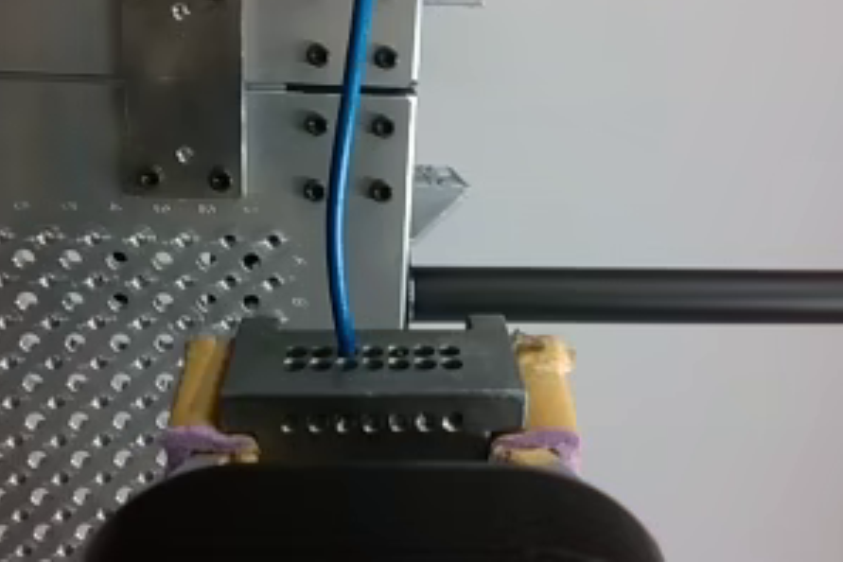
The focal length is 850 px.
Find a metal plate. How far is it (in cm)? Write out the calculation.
Location: (177, 80)
Opposite edges: (117, 78), (242, 78)
Size in pixels = 242 - 117 = 125 px
Real size ≈ 5.3 cm
Distance = focal length × real size / size in pixels = 850 × 5.3 / 125 = 36.0 cm
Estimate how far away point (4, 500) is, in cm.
41.9
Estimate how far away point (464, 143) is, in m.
0.434
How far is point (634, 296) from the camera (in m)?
0.457
